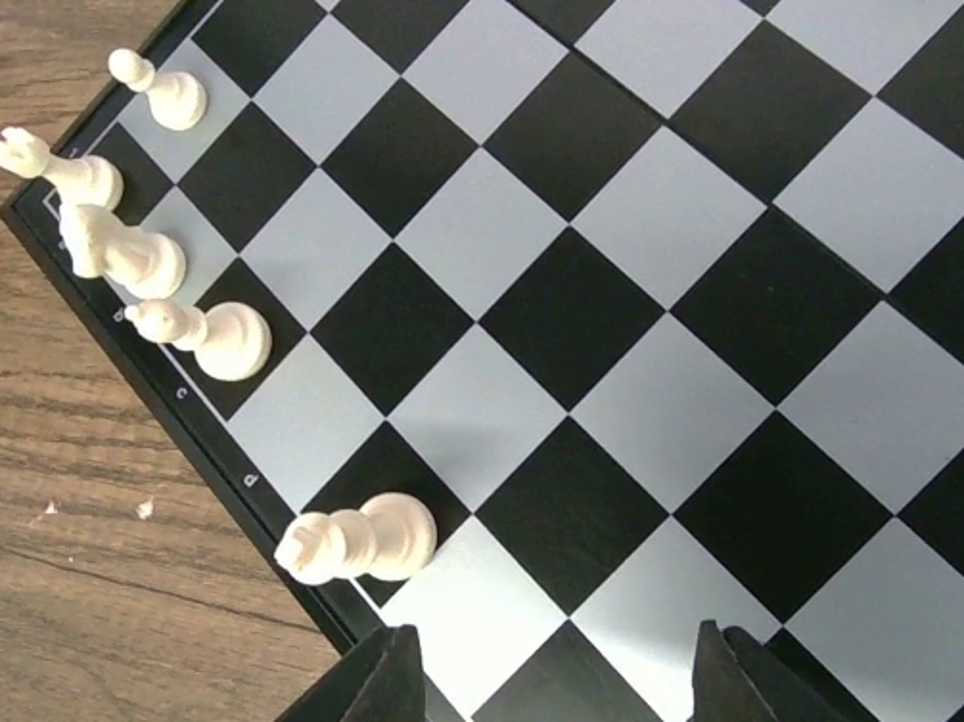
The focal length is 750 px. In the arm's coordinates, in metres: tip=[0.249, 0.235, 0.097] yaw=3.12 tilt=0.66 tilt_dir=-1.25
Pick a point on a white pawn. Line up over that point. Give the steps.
White pawn: at (175, 92)
Where the gripper would land: (635, 621)
Offset right in the picture ≈ -0.121 m
Offset up in the picture ≈ 0.134 m
Picture right, in the arm's axes = (cos(yaw), sin(yaw)) = (cos(3.12), sin(3.12)) = (-1.000, 0.022)
Picture up, in the arm's axes = (-sin(yaw), cos(yaw)) = (-0.022, -1.000)
Move = offset right × picture right + offset up × picture up = -0.121 × (-1.000, 0.022) + 0.134 × (-0.022, -1.000) = (0.118, -0.137) m
Target = tip + move = (0.249, 0.235) + (0.118, -0.137) = (0.367, 0.098) m
Distance to move = √(0.118² + (-0.137)²) = 0.181 m
Already lined up (within 0.02 m)? 0.181 ≥ 0.02, so no
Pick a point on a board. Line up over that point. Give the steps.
Board: at (729, 274)
Where the gripper would land: (635, 621)
Offset right in the picture ≈ 0.022 m
Offset up in the picture ≈ 0.075 m
Picture right, in the arm's axes = (cos(yaw), sin(yaw)) = (cos(3.12), sin(3.12)) = (-1.000, 0.022)
Picture up, in the arm's axes = (-sin(yaw), cos(yaw)) = (-0.022, -1.000)
Move = offset right × picture right + offset up × picture up = 0.022 × (-1.000, 0.022) + 0.075 × (-0.022, -1.000) = (-0.024, -0.075) m
Target = tip + move = (0.249, 0.235) + (-0.024, -0.075) = (0.225, 0.160) m
Distance to move = √((-0.024)² + (-0.075)²) = 0.079 m
Already lined up (within 0.02 m)? 0.079 ≥ 0.02, so no
